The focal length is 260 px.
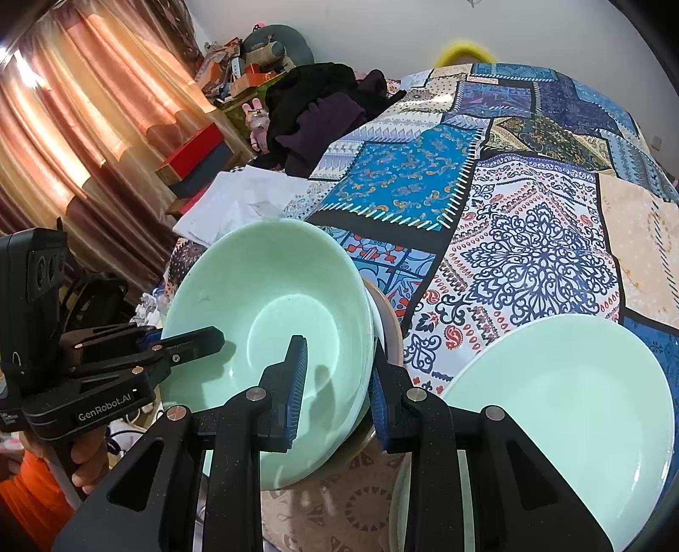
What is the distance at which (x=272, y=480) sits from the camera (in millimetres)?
96

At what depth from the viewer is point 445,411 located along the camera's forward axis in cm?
6.8

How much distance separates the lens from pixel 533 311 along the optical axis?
5.57 inches

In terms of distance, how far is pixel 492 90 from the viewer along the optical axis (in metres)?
0.42

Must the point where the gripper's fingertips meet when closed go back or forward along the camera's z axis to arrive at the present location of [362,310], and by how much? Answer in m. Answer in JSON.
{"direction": "back", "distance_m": 0.021}

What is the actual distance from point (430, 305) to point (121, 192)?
1659 mm

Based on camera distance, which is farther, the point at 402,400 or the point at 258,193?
the point at 258,193

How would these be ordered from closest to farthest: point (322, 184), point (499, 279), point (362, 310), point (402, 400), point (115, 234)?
point (402, 400) → point (362, 310) → point (499, 279) → point (322, 184) → point (115, 234)

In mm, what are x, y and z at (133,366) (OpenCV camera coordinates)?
(-107, 45, 106)

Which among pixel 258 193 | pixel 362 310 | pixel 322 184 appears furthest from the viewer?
pixel 258 193

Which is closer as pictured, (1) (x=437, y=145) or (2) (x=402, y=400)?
(2) (x=402, y=400)

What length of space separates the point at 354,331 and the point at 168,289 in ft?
2.28

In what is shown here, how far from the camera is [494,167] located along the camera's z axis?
0.817 feet

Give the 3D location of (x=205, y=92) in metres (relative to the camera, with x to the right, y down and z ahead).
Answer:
(-0.793, -1.183, 1.179)

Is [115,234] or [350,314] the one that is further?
[115,234]

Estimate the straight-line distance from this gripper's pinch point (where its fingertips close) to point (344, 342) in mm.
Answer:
13

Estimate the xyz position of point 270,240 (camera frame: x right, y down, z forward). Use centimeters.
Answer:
(-3.8, -2.6, 15.9)

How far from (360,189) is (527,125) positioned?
29.8 cm

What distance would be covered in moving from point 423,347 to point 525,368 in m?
0.07

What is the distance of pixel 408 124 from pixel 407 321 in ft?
1.47

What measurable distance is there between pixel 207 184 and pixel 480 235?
0.96 meters

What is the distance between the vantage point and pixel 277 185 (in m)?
0.61

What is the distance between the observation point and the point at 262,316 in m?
0.18

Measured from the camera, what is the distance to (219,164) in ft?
2.94

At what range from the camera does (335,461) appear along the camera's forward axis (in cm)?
10.3

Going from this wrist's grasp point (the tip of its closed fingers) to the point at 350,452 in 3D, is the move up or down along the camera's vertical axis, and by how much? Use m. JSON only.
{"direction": "down", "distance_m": 0.044}

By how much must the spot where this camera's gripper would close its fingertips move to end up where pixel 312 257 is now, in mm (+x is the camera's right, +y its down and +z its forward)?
(-12, -50, 19)
